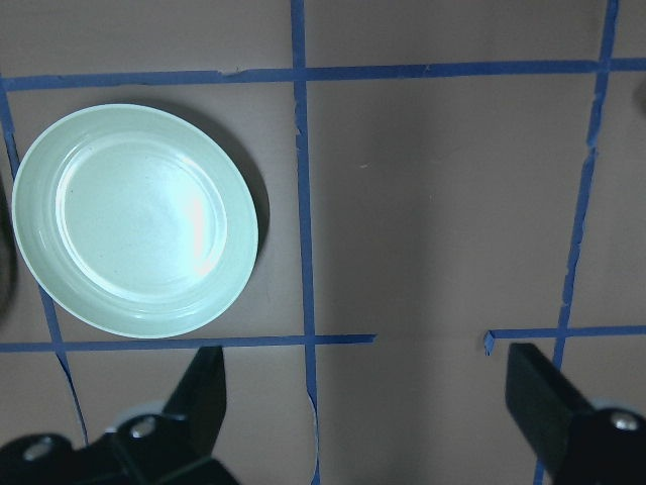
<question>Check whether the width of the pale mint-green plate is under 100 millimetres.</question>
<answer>No</answer>
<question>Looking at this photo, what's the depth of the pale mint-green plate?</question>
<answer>I'd say 403 millimetres.</answer>
